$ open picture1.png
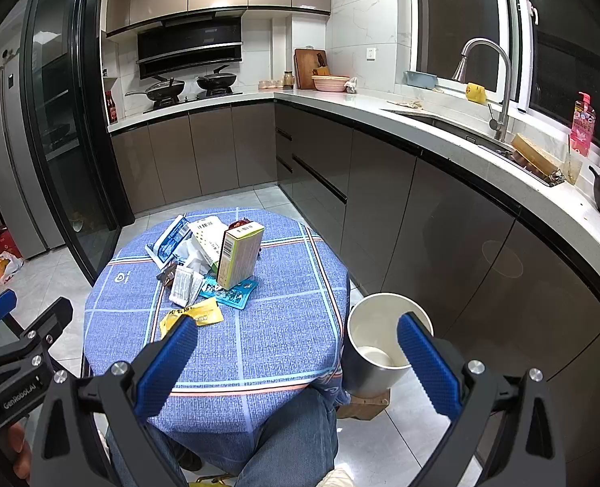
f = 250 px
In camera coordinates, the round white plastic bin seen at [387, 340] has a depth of 62 centimeters.
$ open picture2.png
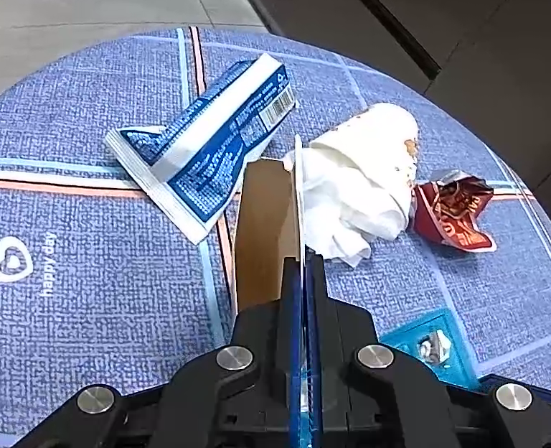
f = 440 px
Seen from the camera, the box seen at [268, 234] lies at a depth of 14 centimeters.
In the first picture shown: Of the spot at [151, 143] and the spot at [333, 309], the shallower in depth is the spot at [333, 309].
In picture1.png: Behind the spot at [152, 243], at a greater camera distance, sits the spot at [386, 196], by 30 centimeters.
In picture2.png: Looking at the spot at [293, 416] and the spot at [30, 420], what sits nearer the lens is the spot at [293, 416].
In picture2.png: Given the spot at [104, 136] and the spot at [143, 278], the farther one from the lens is the spot at [104, 136].
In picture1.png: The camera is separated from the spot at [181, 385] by 29 centimeters.
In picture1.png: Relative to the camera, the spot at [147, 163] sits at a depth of 153 centimeters.
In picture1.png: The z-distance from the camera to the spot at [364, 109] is 78 centimeters.
